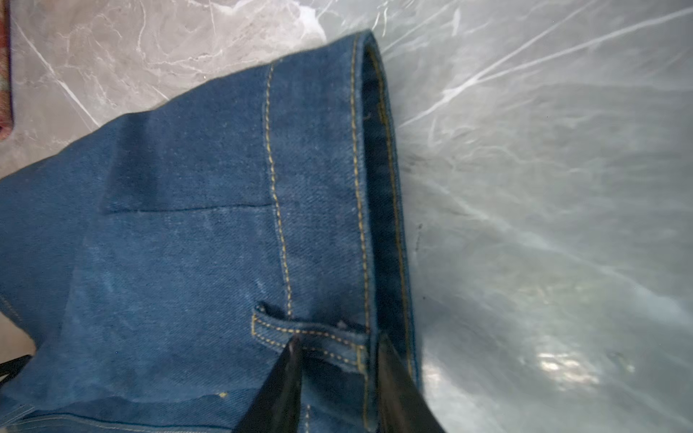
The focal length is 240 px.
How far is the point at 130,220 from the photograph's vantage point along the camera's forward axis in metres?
0.127

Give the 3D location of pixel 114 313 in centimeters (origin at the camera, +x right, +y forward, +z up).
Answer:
(-12.7, 13.8, -5.5)

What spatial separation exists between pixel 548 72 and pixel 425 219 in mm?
73

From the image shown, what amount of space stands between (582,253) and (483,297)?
0.038m

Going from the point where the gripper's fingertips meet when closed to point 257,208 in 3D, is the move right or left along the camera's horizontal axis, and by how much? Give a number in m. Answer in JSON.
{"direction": "left", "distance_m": 0.034}

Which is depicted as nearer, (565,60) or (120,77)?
(565,60)

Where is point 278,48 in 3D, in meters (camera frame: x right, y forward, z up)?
(-0.037, 0.153, 0.094)

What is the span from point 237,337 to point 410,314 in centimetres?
8.3

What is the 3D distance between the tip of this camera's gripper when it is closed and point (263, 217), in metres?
0.057

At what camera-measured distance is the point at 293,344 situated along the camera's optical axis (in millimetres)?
87

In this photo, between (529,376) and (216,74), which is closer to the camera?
(529,376)

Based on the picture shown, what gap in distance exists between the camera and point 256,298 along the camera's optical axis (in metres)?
0.111

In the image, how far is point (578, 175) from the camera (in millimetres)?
93

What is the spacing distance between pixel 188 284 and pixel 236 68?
0.133 meters

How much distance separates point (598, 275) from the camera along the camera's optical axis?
0.298ft

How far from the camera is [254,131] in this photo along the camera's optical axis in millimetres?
102

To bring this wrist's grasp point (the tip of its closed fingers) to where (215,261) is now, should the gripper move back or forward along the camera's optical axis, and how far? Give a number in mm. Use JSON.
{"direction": "forward", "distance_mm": 21}

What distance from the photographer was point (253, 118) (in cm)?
10.2

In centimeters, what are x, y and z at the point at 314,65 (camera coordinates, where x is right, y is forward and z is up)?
(-0.9, 9.5, 5.2)

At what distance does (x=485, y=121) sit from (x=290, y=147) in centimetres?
8.5

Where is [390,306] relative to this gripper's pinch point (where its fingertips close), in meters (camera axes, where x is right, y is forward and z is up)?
(0.025, 0.020, 0.008)

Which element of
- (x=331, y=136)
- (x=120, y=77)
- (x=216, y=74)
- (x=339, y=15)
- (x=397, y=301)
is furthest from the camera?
(x=120, y=77)

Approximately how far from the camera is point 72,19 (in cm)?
27.1

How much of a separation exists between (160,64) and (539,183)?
272 mm

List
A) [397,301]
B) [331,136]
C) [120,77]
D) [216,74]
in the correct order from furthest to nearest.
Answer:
1. [120,77]
2. [216,74]
3. [397,301]
4. [331,136]

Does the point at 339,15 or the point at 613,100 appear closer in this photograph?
the point at 613,100

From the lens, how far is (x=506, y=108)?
0.338 feet
